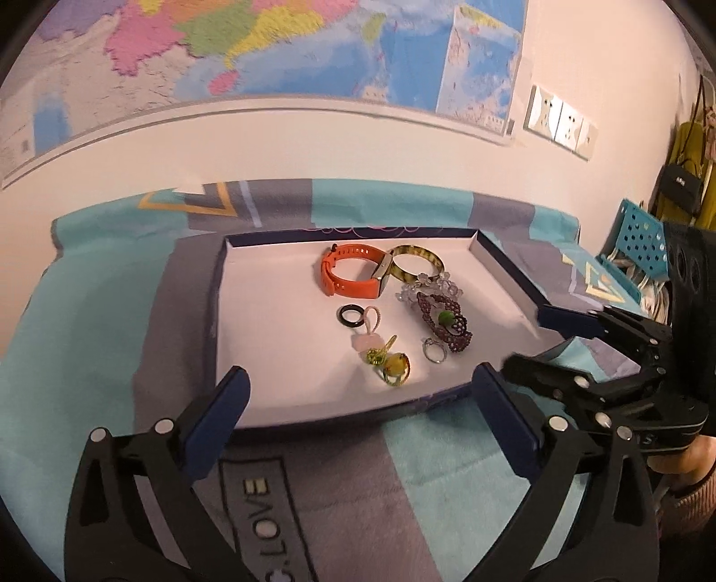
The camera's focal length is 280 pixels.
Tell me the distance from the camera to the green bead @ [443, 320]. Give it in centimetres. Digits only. 22.8
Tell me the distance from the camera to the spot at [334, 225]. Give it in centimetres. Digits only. 37.4
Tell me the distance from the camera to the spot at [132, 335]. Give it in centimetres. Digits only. 17.6
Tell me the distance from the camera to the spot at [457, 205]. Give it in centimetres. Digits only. 40.7
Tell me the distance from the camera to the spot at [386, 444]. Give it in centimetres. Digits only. 15.3
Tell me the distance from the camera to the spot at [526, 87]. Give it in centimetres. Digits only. 29.8
